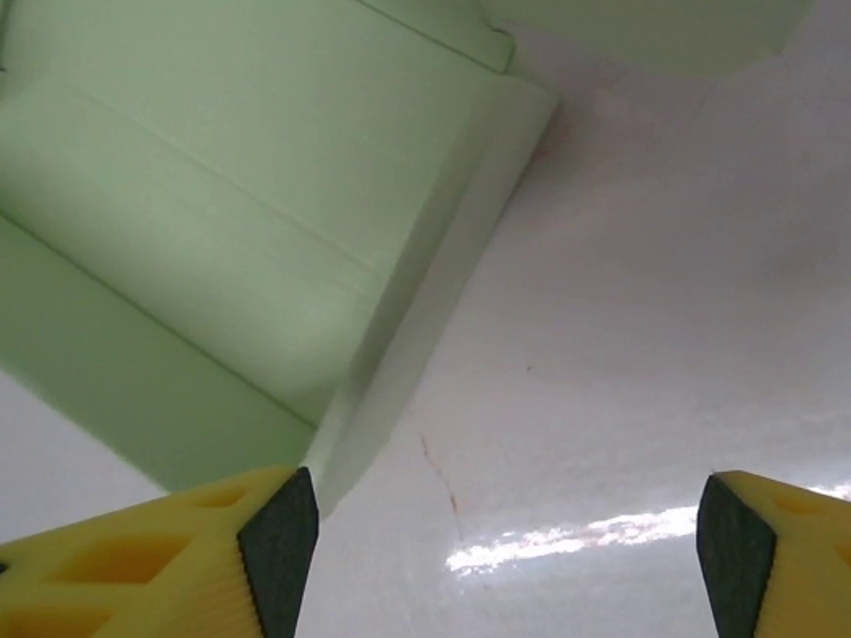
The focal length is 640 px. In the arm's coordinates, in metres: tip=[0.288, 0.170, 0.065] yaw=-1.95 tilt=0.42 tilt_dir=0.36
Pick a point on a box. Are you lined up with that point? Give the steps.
Box: pixel (228, 178)
Spot straight below the gripper: (574, 389)
Error right in the image ≈ -0.089 m
Error up in the image ≈ 0.047 m
Image right, in the arm's axes = (cos(yaw), sin(yaw)) = (cos(-1.95), sin(-1.95)) = (-0.370, -0.929)
Image up, in the arm's axes = (-sin(yaw), cos(yaw)) = (0.929, -0.370)
Move = error right · image right + error up · image up = -0.089 · (-0.370, -0.929) + 0.047 · (0.929, -0.370) = (0.077, 0.065) m
Goal = tip + move = (0.288, 0.170) + (0.077, 0.065) = (0.365, 0.235) m
Length of the move = √(0.077² + 0.065²) = 0.101 m
Lined up (within 0.02 m)? 0.101 ≥ 0.02, so no
